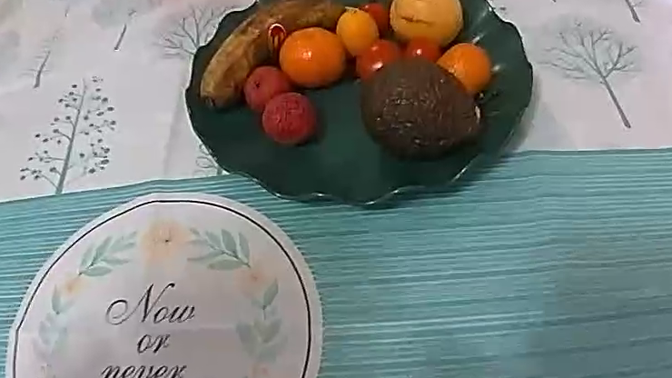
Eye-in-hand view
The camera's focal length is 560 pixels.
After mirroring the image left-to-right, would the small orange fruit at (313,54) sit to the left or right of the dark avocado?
Right.

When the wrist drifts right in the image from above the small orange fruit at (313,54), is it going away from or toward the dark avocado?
Toward.

